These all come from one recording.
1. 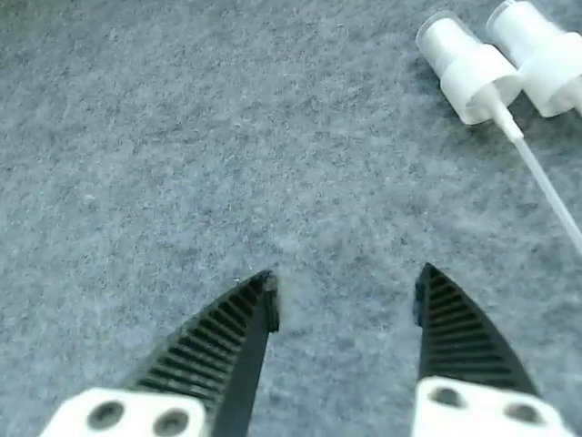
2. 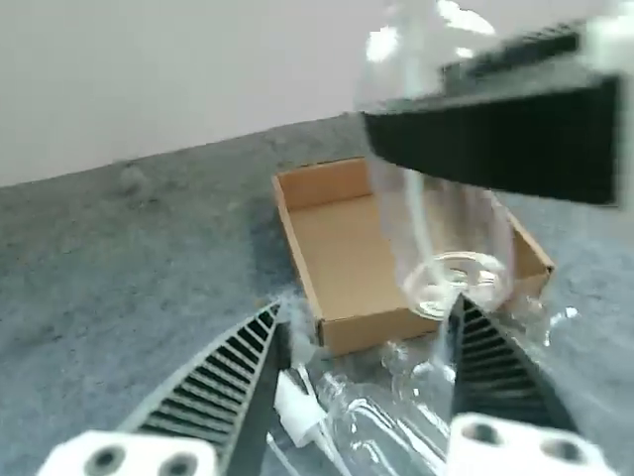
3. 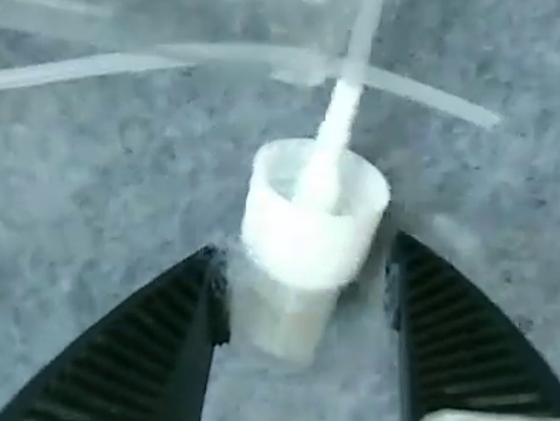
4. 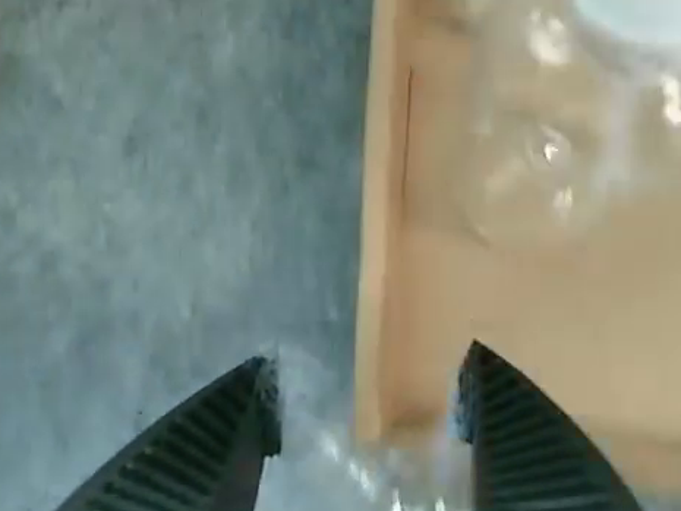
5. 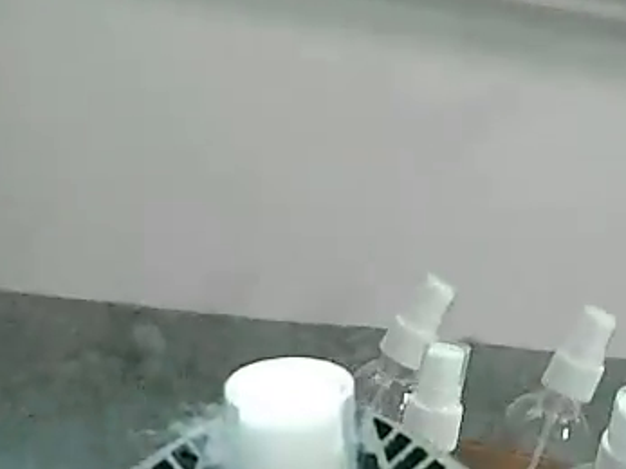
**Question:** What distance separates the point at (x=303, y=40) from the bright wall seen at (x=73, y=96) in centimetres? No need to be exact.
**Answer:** Roughly 13 centimeters.

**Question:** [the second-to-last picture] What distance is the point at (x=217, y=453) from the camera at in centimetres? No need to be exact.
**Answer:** 10 centimeters or so.

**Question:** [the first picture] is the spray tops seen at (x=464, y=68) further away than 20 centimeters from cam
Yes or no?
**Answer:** no

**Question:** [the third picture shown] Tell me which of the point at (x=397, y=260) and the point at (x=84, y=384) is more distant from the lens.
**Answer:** Looks like the point at (x=397, y=260).

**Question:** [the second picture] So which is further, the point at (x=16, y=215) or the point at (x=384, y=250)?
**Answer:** The point at (x=16, y=215), I'd say.

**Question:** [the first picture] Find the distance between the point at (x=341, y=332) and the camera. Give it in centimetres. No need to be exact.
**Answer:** Approximately 15 centimeters.

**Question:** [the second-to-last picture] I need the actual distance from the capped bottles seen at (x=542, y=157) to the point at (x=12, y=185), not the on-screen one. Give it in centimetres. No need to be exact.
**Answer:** Roughly 15 centimeters in a straight line.

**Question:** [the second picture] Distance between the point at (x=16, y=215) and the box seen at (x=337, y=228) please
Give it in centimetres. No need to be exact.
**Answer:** 29 centimeters

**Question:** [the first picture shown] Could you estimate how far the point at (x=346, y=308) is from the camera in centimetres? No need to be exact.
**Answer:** 15 centimeters from the camera.

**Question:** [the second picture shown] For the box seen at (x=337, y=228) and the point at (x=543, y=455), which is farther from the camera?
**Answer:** The box seen at (x=337, y=228) is the more distant one.

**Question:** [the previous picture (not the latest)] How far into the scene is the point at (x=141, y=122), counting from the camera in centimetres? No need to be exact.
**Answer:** Maybe 19 centimeters.

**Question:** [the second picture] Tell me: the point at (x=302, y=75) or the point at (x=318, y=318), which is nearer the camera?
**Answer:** The nearer one is the point at (x=318, y=318).

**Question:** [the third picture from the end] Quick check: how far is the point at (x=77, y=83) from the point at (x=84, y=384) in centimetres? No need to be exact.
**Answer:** My estimate is 5 centimeters.

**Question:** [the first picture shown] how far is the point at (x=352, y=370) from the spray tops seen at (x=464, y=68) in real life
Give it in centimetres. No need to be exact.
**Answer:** approx 11 centimeters

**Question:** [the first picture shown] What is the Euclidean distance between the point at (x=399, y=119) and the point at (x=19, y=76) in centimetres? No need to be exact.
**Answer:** It comes to 25 centimeters.

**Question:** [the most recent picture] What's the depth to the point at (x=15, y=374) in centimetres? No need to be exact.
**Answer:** 45 centimeters, roughly.

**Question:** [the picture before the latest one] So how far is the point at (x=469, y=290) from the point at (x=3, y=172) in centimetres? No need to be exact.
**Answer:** About 14 centimeters, straight-line.

